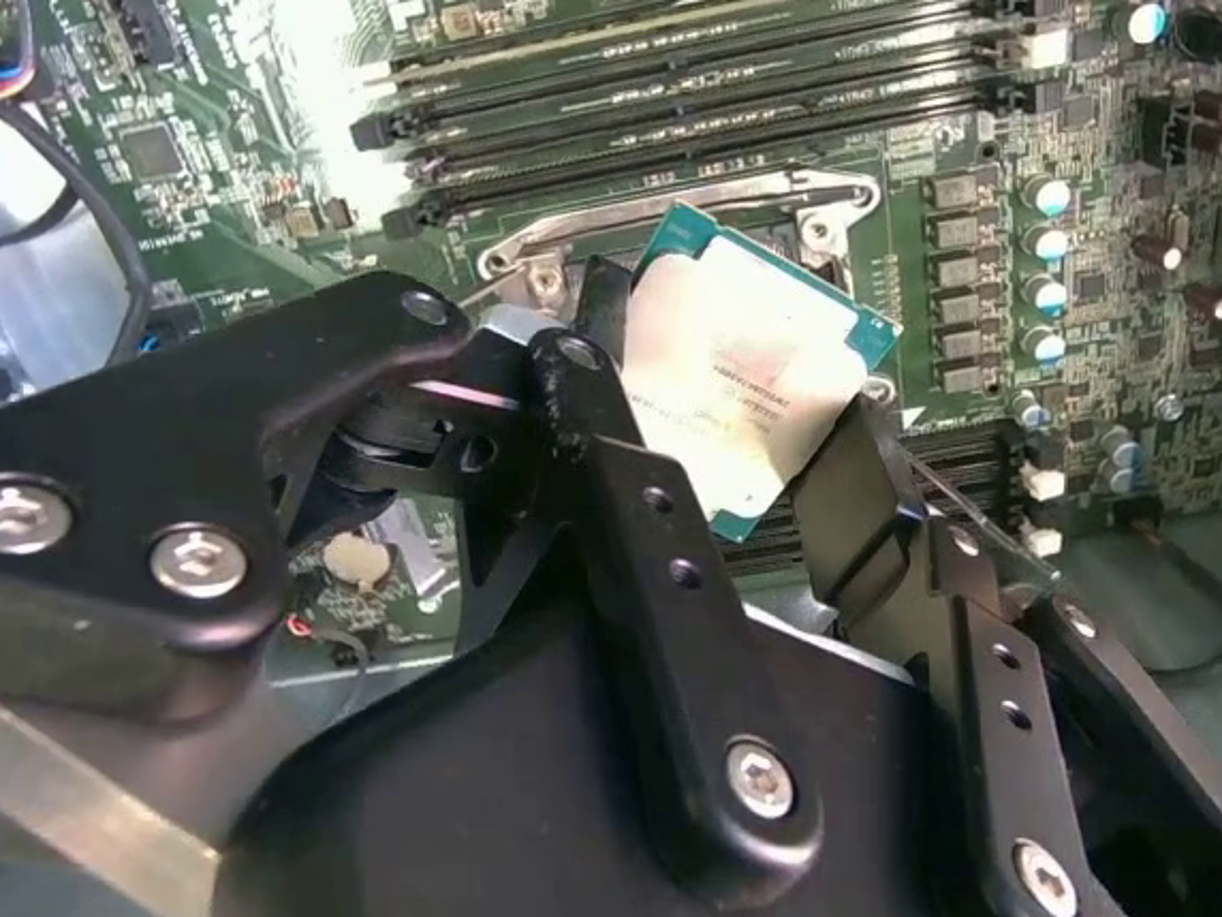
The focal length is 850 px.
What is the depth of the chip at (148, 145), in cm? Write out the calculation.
True size ≈ 1.2 cm
Edge pixels: (144, 127), (157, 178)
Apparent size = √((157 - 144)² + (178 - 127)²) = 53 px
Distance = focal length · true size / apparent size = 850 · 1.2 / 53 = 19.2 cm
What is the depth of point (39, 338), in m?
0.243
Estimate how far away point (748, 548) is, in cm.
26.1
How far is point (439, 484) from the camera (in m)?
0.105
